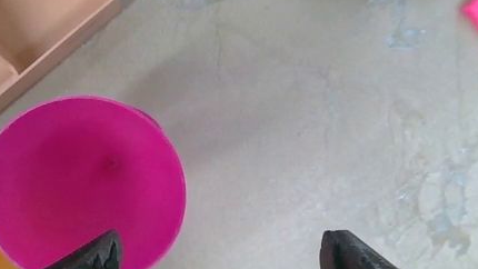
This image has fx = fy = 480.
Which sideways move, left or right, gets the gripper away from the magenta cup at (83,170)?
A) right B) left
A
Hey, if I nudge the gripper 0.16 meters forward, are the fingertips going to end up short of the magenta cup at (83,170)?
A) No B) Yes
A
